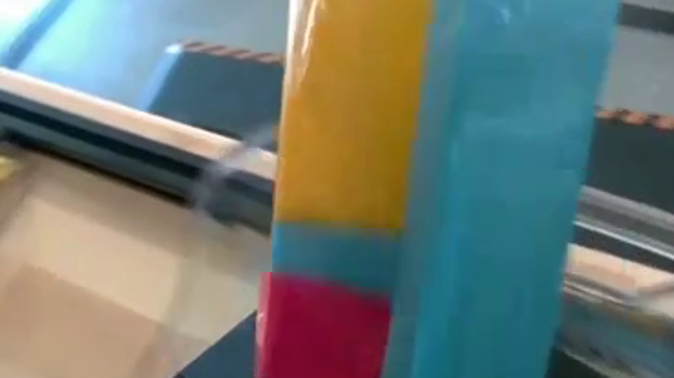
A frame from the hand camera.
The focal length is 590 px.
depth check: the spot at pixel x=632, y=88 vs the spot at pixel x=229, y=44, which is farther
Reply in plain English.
Of the spot at pixel x=632, y=88 and the spot at pixel x=229, y=44, the one farther from the camera is the spot at pixel x=229, y=44.
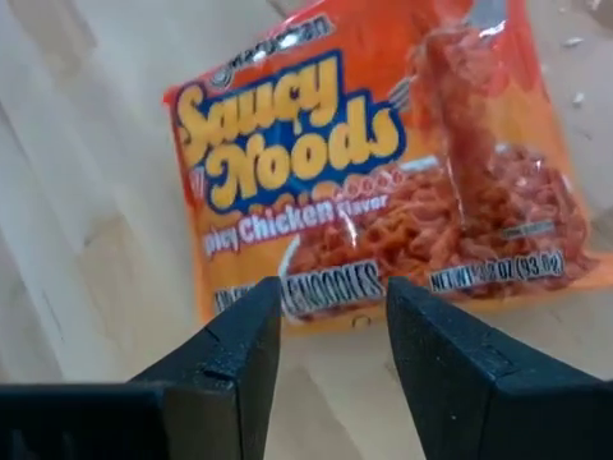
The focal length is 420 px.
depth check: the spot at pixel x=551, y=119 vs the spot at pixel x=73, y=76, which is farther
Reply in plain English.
Of the spot at pixel x=551, y=119 and the spot at pixel x=73, y=76, the one farther from the camera is the spot at pixel x=73, y=76.
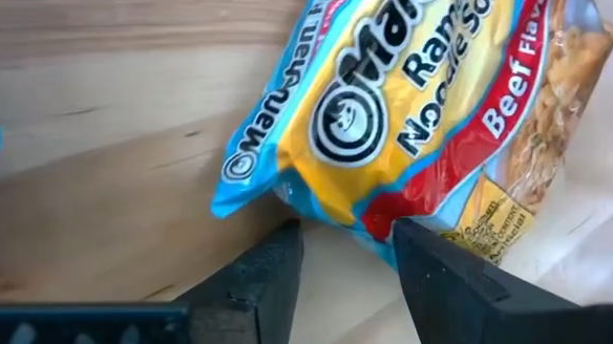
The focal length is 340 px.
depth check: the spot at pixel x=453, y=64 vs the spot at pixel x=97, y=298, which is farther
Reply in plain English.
Of the spot at pixel x=453, y=64 and the spot at pixel x=97, y=298, the one farther from the camera is the spot at pixel x=453, y=64.
